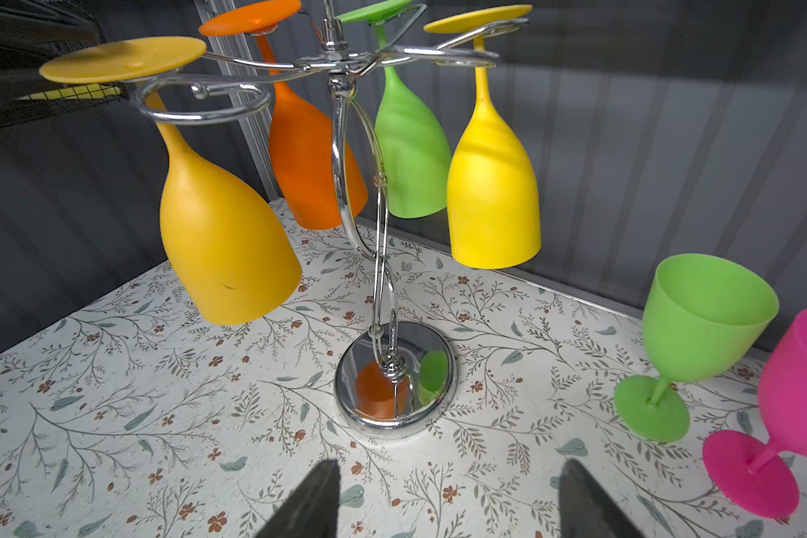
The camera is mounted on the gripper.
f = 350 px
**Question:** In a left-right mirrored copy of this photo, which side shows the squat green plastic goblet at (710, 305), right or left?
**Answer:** Left

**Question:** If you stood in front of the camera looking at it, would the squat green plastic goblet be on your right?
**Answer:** No

